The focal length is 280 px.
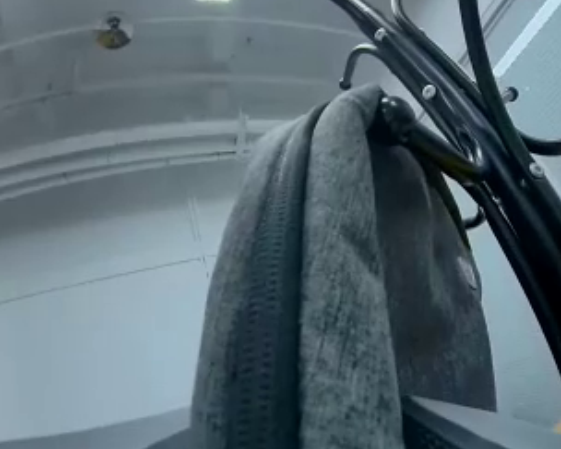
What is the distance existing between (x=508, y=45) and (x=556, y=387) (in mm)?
1661

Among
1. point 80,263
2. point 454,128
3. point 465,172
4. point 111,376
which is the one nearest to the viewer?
point 465,172

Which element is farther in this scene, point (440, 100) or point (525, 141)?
point (440, 100)

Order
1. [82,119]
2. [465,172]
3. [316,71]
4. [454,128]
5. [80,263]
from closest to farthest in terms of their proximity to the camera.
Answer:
[465,172], [454,128], [80,263], [82,119], [316,71]

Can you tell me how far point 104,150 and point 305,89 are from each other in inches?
61.14

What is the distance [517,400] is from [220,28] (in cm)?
310.9

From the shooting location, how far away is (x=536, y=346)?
923 mm

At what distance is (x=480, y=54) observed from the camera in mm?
144

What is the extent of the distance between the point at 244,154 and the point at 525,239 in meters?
1.83

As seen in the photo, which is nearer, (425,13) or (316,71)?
(425,13)

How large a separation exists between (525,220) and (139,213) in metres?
2.08

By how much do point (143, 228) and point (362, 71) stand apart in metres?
1.91

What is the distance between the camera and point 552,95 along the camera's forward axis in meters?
0.81

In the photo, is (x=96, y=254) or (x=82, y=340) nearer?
(x=82, y=340)

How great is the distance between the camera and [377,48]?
0.821ft

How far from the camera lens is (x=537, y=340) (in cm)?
91.9

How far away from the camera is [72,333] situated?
1367 mm

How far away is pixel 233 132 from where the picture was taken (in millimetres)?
1699

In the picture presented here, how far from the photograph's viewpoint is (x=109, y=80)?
175.3cm

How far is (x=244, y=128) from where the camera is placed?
1.68 metres

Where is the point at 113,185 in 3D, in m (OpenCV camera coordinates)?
(-1.224, -0.304, 1.959)

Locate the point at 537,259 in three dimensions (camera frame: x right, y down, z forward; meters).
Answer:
(0.155, 0.017, 0.126)

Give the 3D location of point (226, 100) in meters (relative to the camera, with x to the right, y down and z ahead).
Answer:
(-0.441, -0.979, 2.178)
